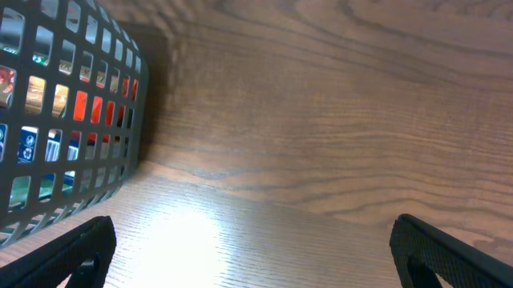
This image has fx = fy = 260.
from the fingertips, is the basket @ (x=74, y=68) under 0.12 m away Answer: No.
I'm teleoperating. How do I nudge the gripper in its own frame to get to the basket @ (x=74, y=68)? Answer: 0.151 m left, 0.038 m up and 0.148 m forward.
